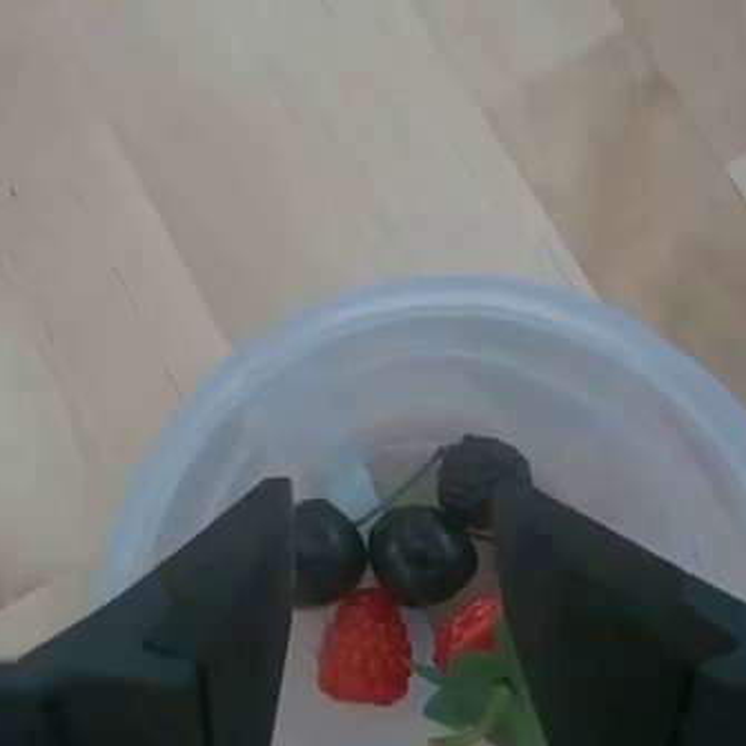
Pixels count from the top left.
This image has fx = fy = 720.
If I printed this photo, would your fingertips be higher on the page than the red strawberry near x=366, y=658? yes
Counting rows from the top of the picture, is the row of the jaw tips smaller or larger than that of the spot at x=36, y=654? smaller
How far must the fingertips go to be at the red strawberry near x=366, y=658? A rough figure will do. roughly 6 centimetres
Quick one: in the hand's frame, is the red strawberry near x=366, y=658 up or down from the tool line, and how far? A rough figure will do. down: 5 centimetres
